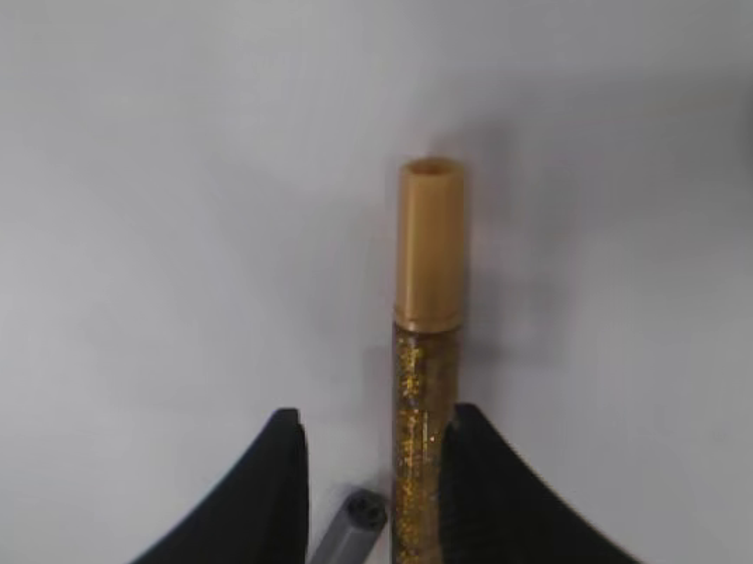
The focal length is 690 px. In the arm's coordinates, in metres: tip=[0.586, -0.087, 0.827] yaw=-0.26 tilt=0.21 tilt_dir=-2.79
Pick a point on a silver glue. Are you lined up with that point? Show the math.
Silver glue: pixel (342, 540)
Going straight down, the gripper lands at: (388, 344)
Offset right in the image ~ -0.009 m
Offset up in the image ~ -0.055 m
Image right, in the arm's axes = (cos(yaw), sin(yaw)) = (cos(-0.26), sin(-0.26)) = (0.966, -0.257)
Image up, in the arm's axes = (-sin(yaw), cos(yaw)) = (0.257, 0.966)
Move = offset right * image right + offset up * image up = -0.009 * (0.966, -0.257) + (-0.055) * (0.257, 0.966) = (-0.023, -0.051) m
New position = tip + move = (0.586, -0.087) + (-0.023, -0.051) = (0.563, -0.138) m
Distance to move = sqrt((-0.023)**2 + (-0.051)**2) = 0.056 m
Lined up (within 0.02 m)? 0.056 >= 0.02, so no
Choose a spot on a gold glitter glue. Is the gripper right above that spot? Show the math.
Gold glitter glue: pixel (422, 394)
Going straight down, the gripper lands at: (388, 344)
Offset right in the image ~ 0.008 m
Offset up in the image ~ -0.009 m
Image right, in the arm's axes = (cos(yaw), sin(yaw)) = (cos(-0.26), sin(-0.26)) = (0.966, -0.257)
Image up, in the arm's axes = (-sin(yaw), cos(yaw)) = (0.257, 0.966)
Move = offset right * image right + offset up * image up = 0.008 * (0.966, -0.257) + (-0.009) * (0.257, 0.966) = (0.005, -0.011) m
New position = tip + move = (0.586, -0.087) + (0.005, -0.011) = (0.591, -0.098) m
Distance to move = sqrt(0.005**2 + (-0.011)**2) = 0.012 m
Lined up (within 0.02 m)? 0.012 < 0.02, so yes
